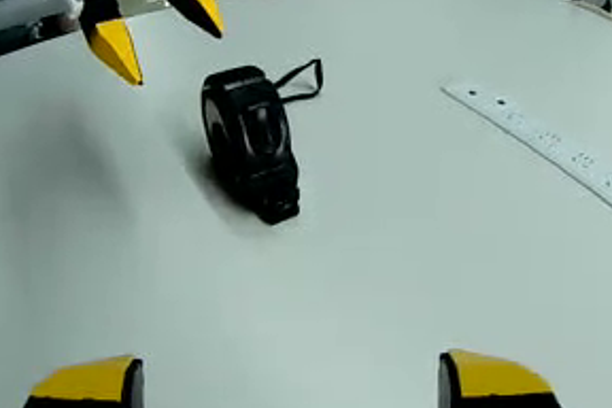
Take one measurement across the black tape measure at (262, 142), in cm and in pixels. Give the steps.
Real size ≈ 10.2 cm
Endpoints: (262, 71), (262, 217)
Size in pixels = 217 - 71 = 146 px
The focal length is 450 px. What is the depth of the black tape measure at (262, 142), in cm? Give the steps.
Distance from the camera = focal length * real size / size in pixels = 450 * 10.2 / 146 = 31.4 cm
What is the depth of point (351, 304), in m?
0.25
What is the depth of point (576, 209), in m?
0.31
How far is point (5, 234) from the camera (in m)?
0.29
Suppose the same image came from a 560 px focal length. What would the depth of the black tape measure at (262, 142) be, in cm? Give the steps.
Distance from the camera = focal length * real size / size in pixels = 560 * 10.2 / 146 = 39.1 cm
